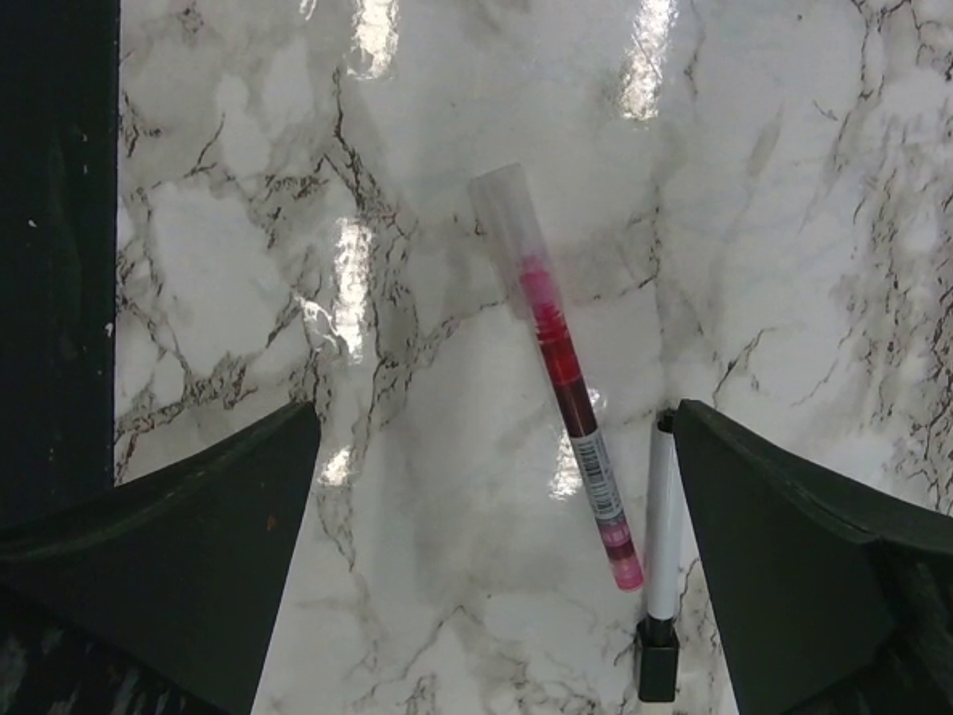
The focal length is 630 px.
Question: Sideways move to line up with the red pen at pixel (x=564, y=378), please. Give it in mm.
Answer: From here, 20 millimeters to the right.

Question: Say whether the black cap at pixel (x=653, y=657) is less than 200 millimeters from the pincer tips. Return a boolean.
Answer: true

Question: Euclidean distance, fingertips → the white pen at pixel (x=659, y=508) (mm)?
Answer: Close to 86 millimeters.

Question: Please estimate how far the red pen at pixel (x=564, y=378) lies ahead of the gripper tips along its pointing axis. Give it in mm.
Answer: 30 millimeters more.

